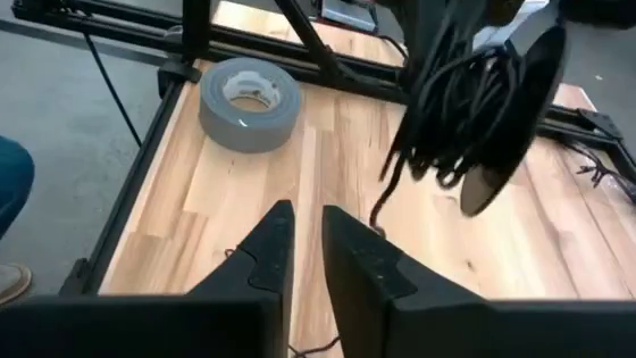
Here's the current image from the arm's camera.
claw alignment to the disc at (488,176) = Right 53 millimeters, then up 11 millimeters.
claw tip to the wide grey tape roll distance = 348 millimeters.
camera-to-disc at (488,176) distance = 109 millimeters.
